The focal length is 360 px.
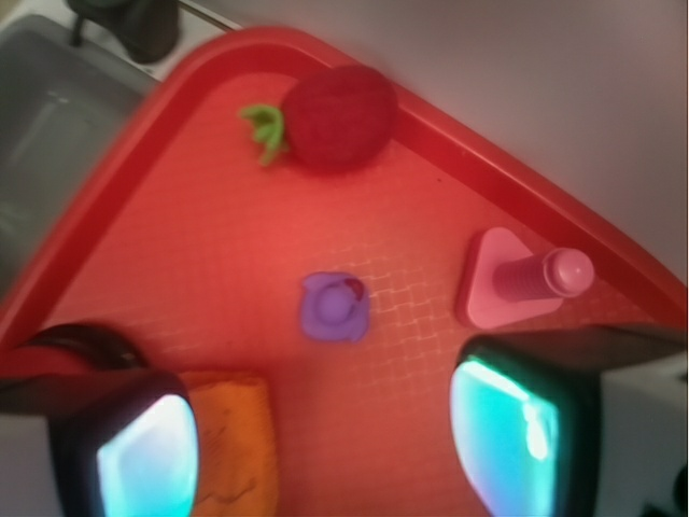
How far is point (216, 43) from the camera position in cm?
17.4

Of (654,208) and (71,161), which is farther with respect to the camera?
(71,161)

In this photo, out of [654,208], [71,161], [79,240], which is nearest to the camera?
[654,208]

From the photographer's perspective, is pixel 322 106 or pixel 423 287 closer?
pixel 322 106

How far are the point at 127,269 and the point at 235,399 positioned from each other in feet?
0.296

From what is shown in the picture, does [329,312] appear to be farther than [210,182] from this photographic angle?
No

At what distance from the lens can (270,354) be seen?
17.1cm

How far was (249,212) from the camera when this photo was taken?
179mm

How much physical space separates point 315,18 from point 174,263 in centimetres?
13.8

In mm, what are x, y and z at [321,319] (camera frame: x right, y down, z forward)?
(-3, 24, 152)

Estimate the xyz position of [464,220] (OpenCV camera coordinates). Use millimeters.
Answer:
(69, -22, 177)

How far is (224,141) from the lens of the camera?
0.183 m

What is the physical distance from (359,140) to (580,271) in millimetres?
97

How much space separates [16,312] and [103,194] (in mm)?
72

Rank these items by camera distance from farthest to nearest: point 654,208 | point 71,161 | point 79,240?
point 71,161 → point 79,240 → point 654,208

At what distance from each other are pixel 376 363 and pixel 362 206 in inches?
3.04

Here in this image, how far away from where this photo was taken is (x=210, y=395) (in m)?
0.139

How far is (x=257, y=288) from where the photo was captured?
17.5 cm

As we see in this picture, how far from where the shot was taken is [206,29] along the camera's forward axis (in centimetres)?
20.1

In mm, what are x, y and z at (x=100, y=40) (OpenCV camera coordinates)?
(-137, -135, 199)

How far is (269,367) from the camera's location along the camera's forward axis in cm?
17.0

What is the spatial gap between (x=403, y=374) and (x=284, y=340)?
0.193 ft

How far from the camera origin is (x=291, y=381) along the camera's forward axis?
0.169m
